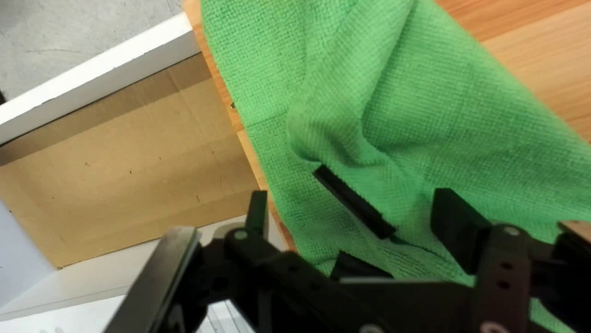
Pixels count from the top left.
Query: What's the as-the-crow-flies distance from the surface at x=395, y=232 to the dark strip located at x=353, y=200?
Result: 2.9 centimetres
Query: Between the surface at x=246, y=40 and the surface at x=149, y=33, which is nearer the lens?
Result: the surface at x=246, y=40
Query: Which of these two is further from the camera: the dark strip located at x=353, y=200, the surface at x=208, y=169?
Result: the surface at x=208, y=169
